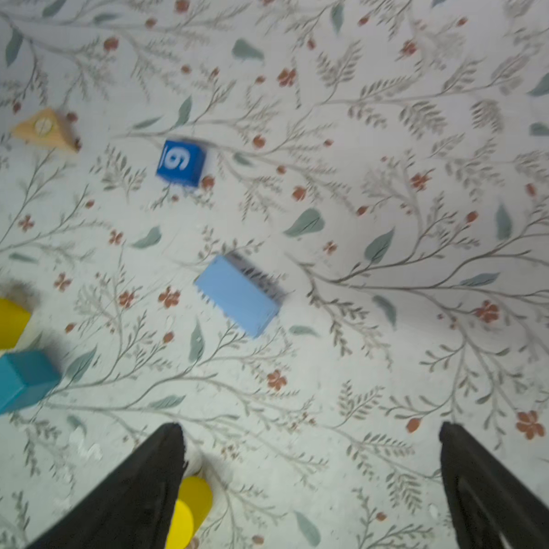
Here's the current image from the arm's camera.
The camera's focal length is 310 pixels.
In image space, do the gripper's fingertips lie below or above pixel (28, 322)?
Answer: Below
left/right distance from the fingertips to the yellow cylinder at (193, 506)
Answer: 3.0 in to the left
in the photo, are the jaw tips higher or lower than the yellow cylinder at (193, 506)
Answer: Higher
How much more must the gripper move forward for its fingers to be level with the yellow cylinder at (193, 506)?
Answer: Approximately 2.0 in
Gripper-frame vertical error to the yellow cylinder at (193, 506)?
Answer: 5.1 in down
